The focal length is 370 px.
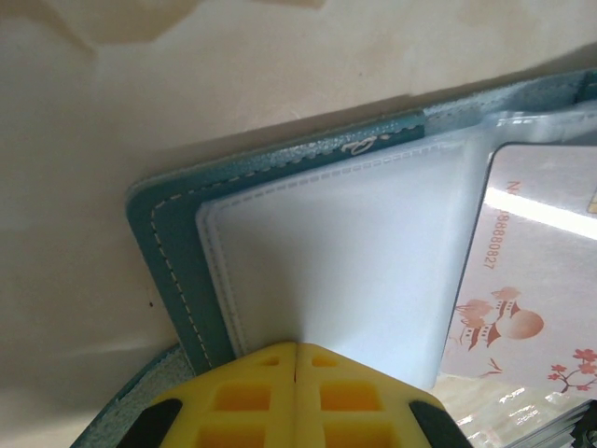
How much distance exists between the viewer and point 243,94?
0.060 m

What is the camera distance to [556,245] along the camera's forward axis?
0.093 m

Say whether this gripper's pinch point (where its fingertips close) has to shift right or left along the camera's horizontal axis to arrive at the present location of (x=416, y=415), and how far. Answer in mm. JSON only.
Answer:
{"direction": "right", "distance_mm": 20}

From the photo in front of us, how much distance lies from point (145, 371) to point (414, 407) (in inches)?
2.27

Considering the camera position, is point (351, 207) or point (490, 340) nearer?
point (351, 207)

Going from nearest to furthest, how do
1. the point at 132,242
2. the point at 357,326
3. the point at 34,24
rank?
the point at 34,24
the point at 132,242
the point at 357,326

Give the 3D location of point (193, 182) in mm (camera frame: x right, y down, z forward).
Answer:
(-16, -7, 61)

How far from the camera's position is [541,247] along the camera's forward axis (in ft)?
0.309

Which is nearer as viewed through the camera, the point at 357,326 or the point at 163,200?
the point at 163,200

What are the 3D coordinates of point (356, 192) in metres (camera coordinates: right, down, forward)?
(0.013, -0.007, 0.073)

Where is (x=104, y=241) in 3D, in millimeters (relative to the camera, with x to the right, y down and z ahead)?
(-33, 2, 65)

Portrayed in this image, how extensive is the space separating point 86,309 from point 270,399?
3.9 centimetres

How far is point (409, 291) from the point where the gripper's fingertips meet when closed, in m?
0.035

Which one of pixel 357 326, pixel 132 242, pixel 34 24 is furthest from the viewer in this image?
pixel 357 326

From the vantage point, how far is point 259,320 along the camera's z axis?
82 mm

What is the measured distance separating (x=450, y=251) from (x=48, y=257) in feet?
0.293

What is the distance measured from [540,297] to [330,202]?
73 mm

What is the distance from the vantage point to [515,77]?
0.080 metres

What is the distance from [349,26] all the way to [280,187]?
0.096 feet

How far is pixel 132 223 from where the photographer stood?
0.061 m

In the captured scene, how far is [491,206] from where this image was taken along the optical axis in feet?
0.295

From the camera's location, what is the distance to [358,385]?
7.2 centimetres

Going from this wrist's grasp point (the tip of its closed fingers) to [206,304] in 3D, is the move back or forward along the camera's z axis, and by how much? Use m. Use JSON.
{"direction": "back", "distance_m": 0.019}

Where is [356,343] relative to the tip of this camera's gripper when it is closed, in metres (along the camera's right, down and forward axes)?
(0.017, -0.003, 0.007)

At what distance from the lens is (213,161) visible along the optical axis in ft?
0.209

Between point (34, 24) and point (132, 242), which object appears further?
point (132, 242)
